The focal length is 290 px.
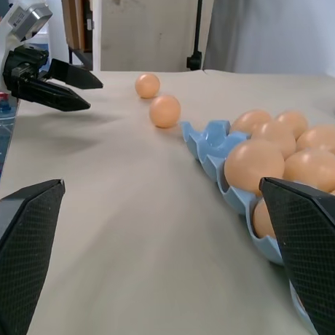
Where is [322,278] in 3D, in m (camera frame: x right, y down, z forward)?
(0.038, 0.027, 0.072)

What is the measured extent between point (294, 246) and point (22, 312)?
74mm

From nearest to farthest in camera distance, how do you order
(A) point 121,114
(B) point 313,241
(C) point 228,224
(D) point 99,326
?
1. (B) point 313,241
2. (D) point 99,326
3. (C) point 228,224
4. (A) point 121,114

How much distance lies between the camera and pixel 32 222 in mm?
73

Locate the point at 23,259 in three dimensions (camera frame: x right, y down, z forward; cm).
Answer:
(-3.5, 2.2, 6.7)

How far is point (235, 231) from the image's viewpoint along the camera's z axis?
0.22 m

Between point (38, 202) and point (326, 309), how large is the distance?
0.08m

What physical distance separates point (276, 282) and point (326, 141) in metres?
0.17

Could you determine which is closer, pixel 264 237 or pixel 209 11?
pixel 264 237

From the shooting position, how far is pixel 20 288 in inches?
2.57

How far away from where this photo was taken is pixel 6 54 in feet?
1.03

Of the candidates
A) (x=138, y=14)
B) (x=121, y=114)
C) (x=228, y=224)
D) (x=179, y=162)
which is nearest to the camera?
(x=228, y=224)

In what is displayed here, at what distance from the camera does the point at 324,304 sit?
71 millimetres

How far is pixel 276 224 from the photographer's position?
97mm

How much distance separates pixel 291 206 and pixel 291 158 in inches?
6.49

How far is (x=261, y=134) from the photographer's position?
10.82 inches

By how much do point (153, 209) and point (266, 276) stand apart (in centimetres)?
9.2

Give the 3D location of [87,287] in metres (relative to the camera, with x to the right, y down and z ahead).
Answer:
(-0.044, 0.067, 0.157)

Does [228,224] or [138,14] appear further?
[138,14]

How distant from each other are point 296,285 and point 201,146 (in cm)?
19.2

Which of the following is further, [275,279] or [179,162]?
[179,162]

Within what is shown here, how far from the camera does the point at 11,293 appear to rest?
6.1 cm

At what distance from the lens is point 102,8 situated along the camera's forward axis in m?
0.99
